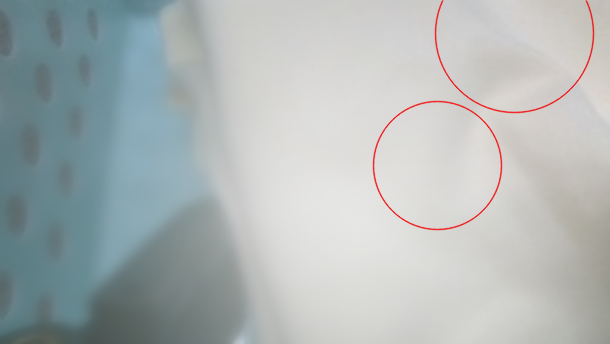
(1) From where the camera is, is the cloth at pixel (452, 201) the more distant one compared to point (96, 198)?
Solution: no
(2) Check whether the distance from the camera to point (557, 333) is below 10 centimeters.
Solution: yes
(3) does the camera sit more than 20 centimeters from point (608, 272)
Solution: no
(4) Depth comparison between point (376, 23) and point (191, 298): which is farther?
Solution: point (376, 23)
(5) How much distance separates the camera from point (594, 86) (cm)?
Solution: about 11.5 centimeters
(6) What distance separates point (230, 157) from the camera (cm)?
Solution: about 10.1 centimeters
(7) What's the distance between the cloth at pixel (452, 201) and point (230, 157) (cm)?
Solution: about 4.2 centimeters
